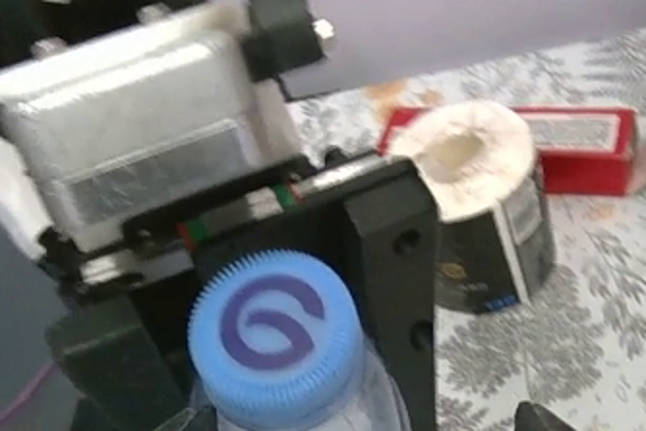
1. If the gripper ignored the item closer to the image's top edge, which of the tape roll or the blue cap located at (275, 335) would it pick?
A: the blue cap B: the tape roll
A
2. Sorting the tape roll and the bottle located at (314, 426) by pixel row counted from the top, largest first, which ends up first in the list: the bottle located at (314, 426) or the tape roll?
A: the bottle B: the tape roll
A
3. Which of the blue cap located at (275, 335) or the bottle located at (314, 426) would a wiper moving downward from the image's top border reach sooner?
A: the bottle B: the blue cap
B
4. Which way, right or left, should the red box located at (592, 155) be pushed, as seen from the camera, to bring it to the middle of the picture?
A: right B: left
B
5. Suppose a fan blew on the tape roll from the side that faces away from the centre of the picture. Which way would it get pushed, right or left?
A: right B: left
B
